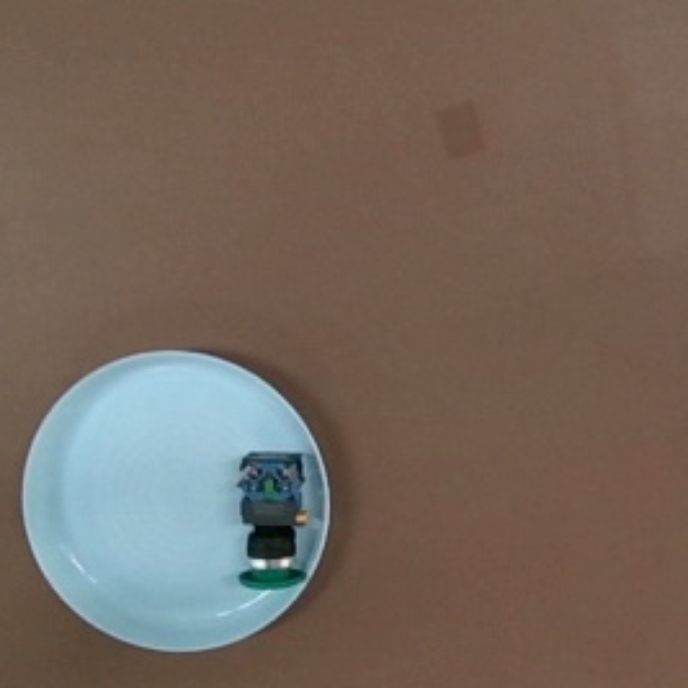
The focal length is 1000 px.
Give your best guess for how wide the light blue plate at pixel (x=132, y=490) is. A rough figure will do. About 184 millimeters.
